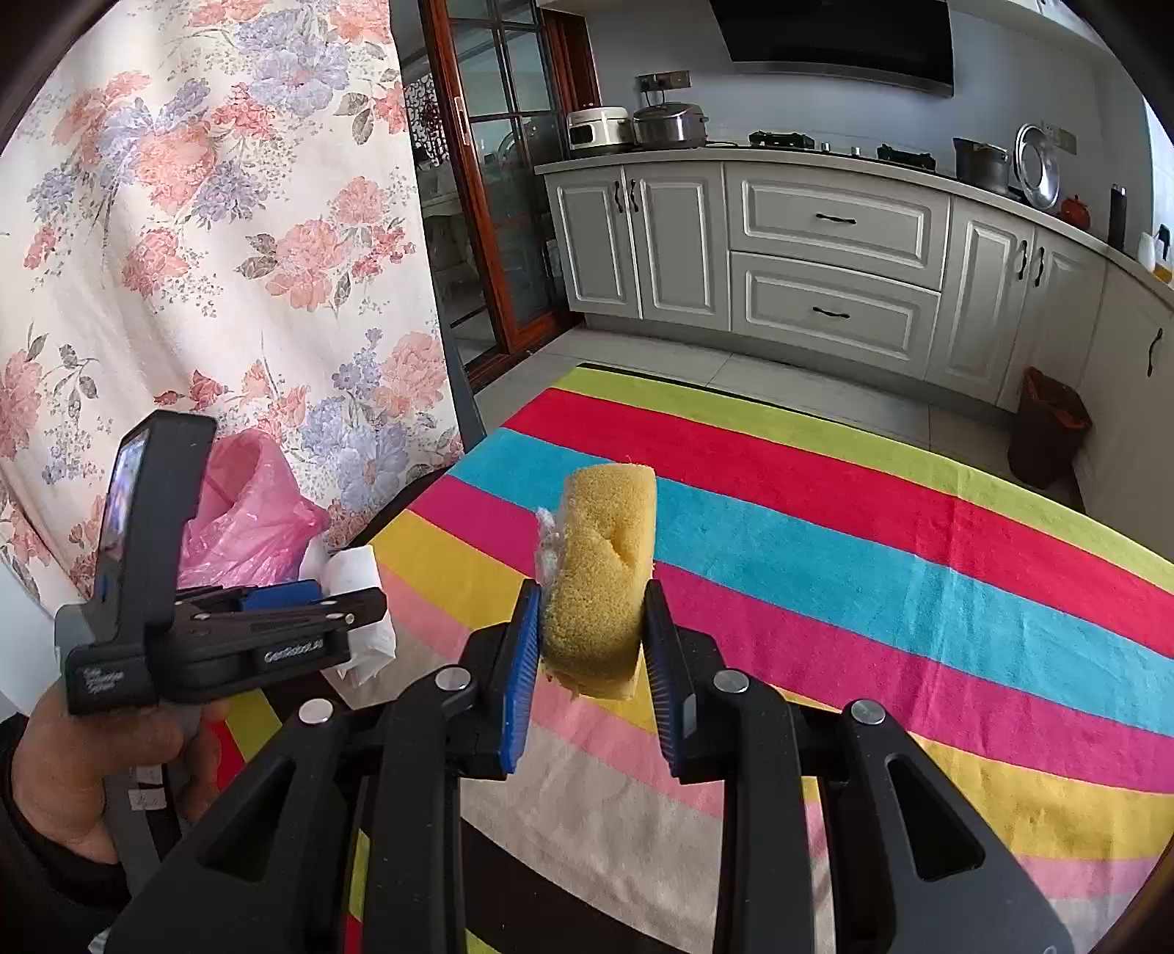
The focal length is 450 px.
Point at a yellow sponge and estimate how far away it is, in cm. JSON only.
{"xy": [609, 501], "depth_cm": 13.0}
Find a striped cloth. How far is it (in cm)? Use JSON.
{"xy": [845, 564], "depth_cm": 22.7}
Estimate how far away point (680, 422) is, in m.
0.349
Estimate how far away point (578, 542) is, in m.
0.121
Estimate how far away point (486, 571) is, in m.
0.272
